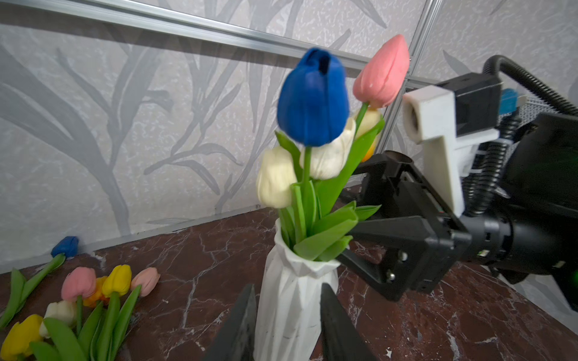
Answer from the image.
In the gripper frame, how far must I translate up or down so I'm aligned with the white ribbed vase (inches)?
down by 5.2 in
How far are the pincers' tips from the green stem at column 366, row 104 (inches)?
about 5.3 in
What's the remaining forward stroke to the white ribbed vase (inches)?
about 2.2 in
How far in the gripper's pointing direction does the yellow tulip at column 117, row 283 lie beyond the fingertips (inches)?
about 6.0 in
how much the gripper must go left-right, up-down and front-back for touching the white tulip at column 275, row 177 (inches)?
left by 0.3 in / up by 0.9 in / forward by 2.8 in
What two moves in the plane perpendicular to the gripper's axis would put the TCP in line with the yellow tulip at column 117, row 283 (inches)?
left by 10.2 in / down by 7.3 in
